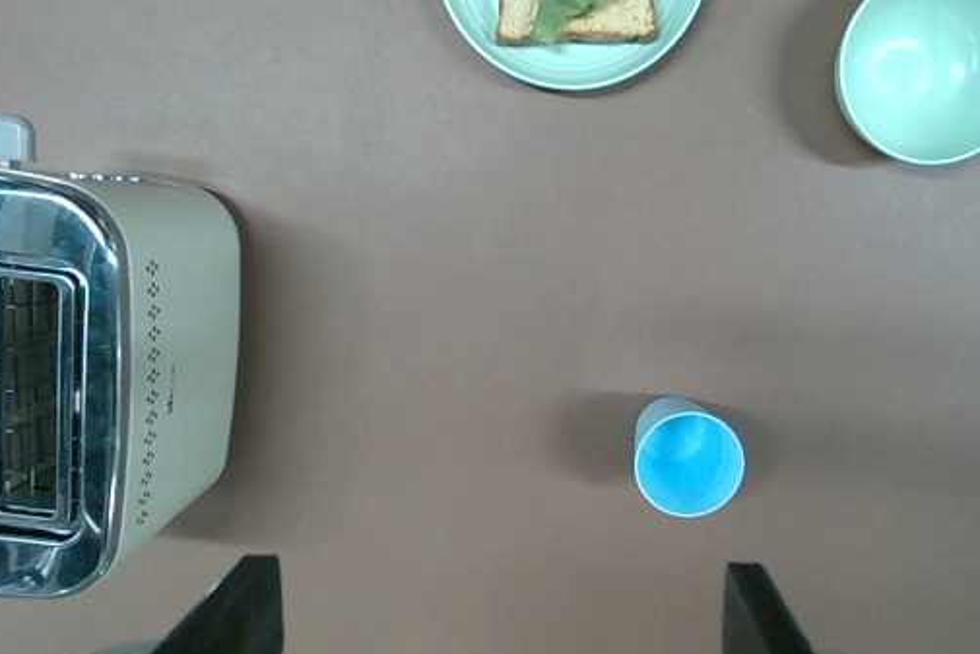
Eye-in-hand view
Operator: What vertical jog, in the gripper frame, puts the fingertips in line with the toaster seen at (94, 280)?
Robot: 61 mm up
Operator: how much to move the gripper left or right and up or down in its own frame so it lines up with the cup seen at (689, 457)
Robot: 118 mm right, 83 mm down
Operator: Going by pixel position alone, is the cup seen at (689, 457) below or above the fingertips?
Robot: above
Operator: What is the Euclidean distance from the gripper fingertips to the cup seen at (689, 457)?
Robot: roughly 443 mm
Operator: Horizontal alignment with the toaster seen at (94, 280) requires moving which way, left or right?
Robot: left
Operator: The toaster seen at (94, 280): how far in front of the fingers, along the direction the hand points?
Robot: roughly 254 mm
